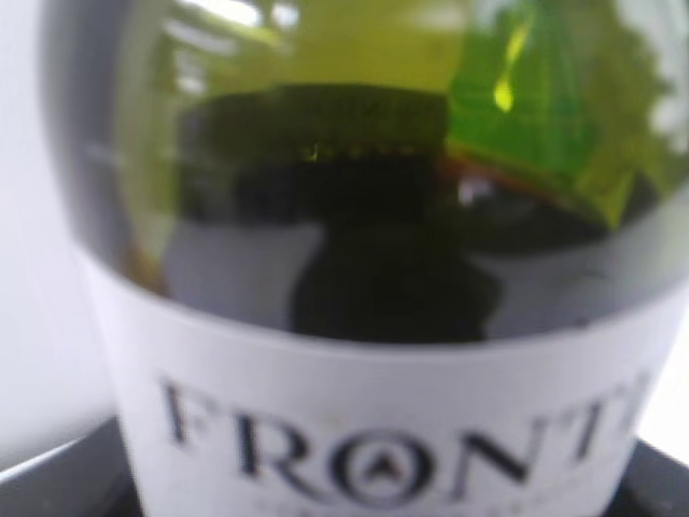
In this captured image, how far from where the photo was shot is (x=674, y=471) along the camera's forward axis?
0.233 ft

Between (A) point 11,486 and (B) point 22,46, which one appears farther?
(B) point 22,46

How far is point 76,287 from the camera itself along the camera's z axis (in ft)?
0.815

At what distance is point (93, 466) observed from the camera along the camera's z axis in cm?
7.1

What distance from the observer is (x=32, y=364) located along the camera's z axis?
0.248m

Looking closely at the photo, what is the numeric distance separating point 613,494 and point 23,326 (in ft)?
0.818

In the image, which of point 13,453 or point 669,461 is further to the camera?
point 13,453

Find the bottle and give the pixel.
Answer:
(377, 409)

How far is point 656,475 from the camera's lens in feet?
0.228

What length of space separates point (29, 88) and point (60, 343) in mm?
118

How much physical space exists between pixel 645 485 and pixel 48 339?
10.02 inches

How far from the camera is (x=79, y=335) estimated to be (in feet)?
0.843

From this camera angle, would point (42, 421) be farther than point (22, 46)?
Yes

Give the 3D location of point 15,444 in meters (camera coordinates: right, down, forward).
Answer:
(-0.159, 0.096, 0.255)

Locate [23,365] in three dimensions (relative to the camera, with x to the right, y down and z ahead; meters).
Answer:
(-0.150, 0.056, 0.246)

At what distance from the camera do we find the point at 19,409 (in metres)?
0.252

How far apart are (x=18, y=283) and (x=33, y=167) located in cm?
5.3

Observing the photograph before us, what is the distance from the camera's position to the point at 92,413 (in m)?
0.272
